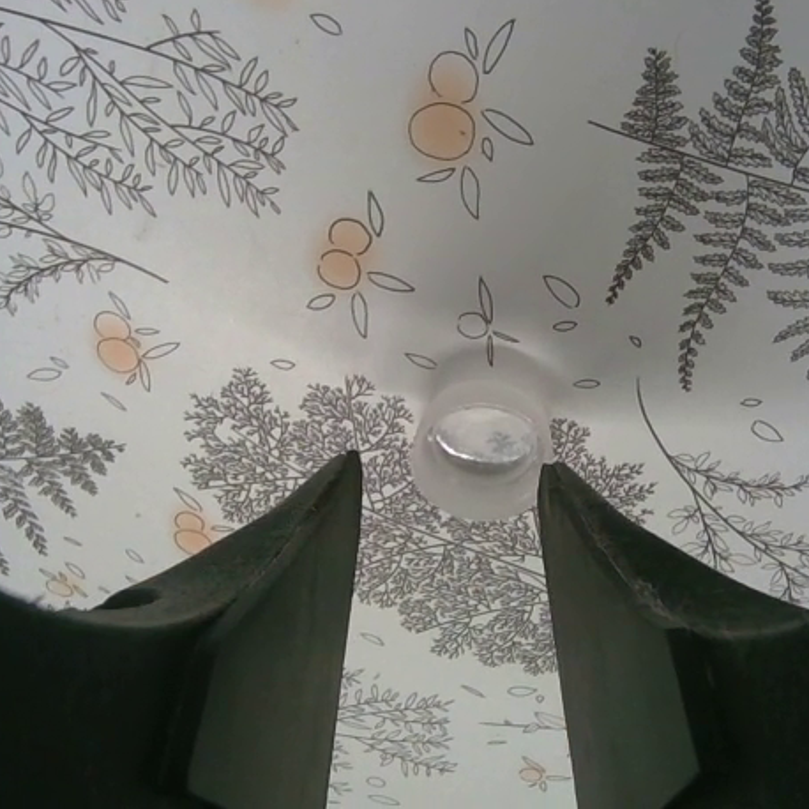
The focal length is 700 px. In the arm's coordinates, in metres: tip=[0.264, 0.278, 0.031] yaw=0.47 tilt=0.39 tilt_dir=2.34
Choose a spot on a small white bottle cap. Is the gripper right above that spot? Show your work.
Small white bottle cap: at (483, 438)
Spot straight below the gripper: (459, 428)
Error right in the picture ≈ 0.005 m
Error up in the picture ≈ -0.003 m
Picture right, in the arm's axes = (cos(yaw), sin(yaw)) = (cos(0.47), sin(0.47)) = (0.892, 0.453)
Picture up, in the arm's axes = (-sin(yaw), cos(yaw)) = (-0.453, 0.892)
Move = error right · picture right + error up · picture up = 0.005 · (0.892, 0.453) + (-0.003) · (-0.453, 0.892) = (0.006, 0.000) m
New position = tip + move = (0.264, 0.278) + (0.006, 0.000) = (0.270, 0.278) m
Length of the move = √(0.006² + 0.000²) = 0.006 m
Lined up (within 0.02 m)? 0.006 < 0.02, so yes
